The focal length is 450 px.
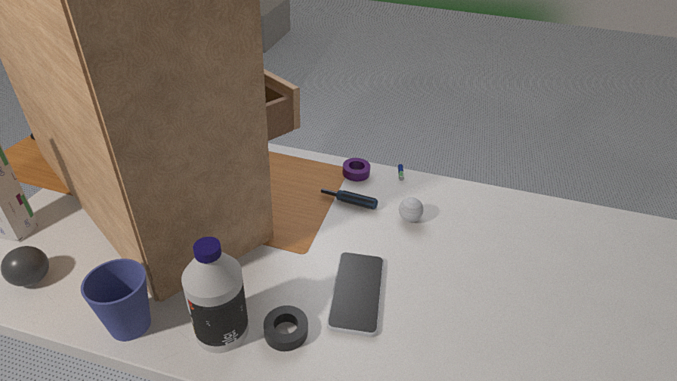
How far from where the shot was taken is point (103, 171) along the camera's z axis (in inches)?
21.14

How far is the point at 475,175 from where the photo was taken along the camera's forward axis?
2419 mm

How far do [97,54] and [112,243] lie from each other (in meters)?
0.371

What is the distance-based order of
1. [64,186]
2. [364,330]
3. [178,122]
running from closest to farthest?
1. [178,122]
2. [364,330]
3. [64,186]

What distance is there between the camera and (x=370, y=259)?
70.5 centimetres

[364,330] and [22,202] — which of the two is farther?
[22,202]

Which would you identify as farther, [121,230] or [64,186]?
[64,186]

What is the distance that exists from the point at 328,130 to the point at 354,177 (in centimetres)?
188.2

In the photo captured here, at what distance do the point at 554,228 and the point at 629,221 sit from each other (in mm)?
150

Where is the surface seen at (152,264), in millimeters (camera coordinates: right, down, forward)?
(-242, 96, 589)

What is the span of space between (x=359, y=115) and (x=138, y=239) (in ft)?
7.922

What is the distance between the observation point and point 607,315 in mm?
650

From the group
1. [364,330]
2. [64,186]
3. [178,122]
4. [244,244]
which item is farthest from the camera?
[64,186]

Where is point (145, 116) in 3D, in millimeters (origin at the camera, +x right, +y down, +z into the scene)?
(-206, -79, 485)

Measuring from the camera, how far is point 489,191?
871mm

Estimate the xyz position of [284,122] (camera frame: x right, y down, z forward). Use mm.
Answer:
(-79, -99, 662)

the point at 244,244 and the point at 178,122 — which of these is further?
the point at 244,244

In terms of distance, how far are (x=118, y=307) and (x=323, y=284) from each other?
0.899ft

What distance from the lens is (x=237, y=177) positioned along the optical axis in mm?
622

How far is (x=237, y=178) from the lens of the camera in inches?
24.55

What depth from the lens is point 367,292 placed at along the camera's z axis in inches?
25.75

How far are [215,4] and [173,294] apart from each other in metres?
0.394

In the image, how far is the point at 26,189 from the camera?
2.160 metres
